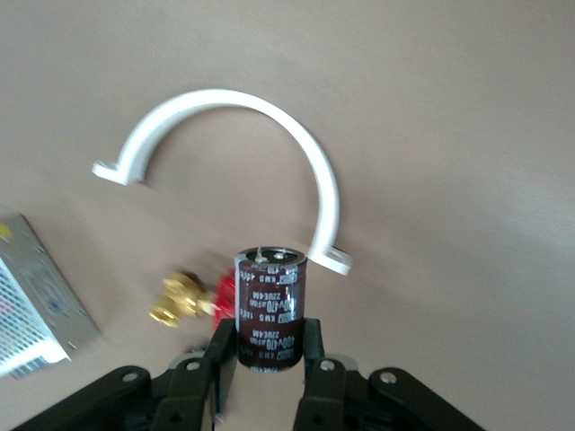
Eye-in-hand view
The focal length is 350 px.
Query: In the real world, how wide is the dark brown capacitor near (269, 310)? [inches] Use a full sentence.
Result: Measured across, the dark brown capacitor near (269, 310) comes to 1.1 in.
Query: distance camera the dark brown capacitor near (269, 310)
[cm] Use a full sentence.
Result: The z-distance from the camera to the dark brown capacitor near (269, 310) is 13.9 cm.
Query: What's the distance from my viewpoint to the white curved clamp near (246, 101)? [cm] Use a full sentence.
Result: The white curved clamp near (246, 101) lies at roughly 22.9 cm from the camera.
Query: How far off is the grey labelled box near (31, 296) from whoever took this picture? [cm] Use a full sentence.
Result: Along the camera's viewing axis, the grey labelled box near (31, 296) is 27.9 cm out.
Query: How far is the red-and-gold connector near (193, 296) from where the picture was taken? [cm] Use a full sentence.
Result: The range from the camera to the red-and-gold connector near (193, 296) is 26.2 cm.
